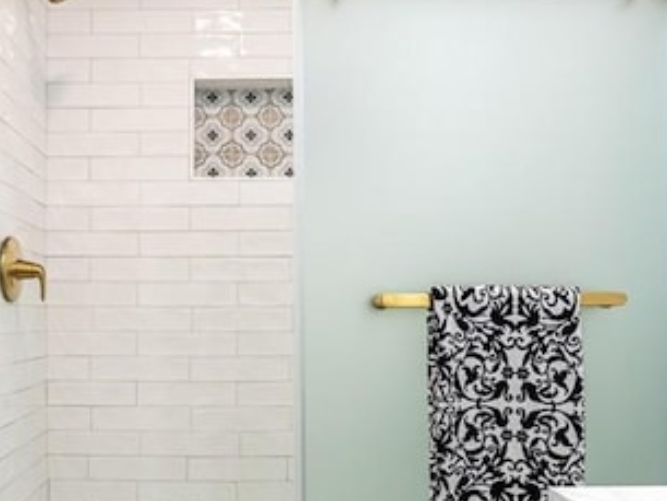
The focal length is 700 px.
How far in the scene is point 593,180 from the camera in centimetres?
159

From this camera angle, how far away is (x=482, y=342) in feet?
4.70

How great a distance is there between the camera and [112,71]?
2.23 meters

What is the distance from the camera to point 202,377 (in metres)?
2.19

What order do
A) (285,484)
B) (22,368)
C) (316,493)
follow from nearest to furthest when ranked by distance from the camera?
1. (316,493)
2. (22,368)
3. (285,484)

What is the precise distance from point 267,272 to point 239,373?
13.2 inches

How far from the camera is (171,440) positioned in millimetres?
2149

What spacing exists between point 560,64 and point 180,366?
1348 millimetres

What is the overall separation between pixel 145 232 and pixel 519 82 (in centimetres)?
120

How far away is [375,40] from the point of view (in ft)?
5.06

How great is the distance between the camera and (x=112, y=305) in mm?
2174

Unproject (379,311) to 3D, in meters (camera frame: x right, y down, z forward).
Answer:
(0.09, 0.13, 1.49)

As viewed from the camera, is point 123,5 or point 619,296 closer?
point 619,296

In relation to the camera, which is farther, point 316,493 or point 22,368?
point 22,368

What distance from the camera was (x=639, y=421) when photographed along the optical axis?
1541mm

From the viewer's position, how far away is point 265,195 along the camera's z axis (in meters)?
2.26

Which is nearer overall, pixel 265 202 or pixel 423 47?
pixel 423 47

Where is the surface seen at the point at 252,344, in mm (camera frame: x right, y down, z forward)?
(-264, 304, 2216)

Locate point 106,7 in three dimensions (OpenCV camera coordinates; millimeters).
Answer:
(-726, -761, 2239)

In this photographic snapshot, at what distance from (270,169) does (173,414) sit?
862 mm

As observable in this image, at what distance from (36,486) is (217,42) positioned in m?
1.49

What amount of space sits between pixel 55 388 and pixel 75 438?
0.17 meters

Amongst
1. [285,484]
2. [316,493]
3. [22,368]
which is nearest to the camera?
[316,493]
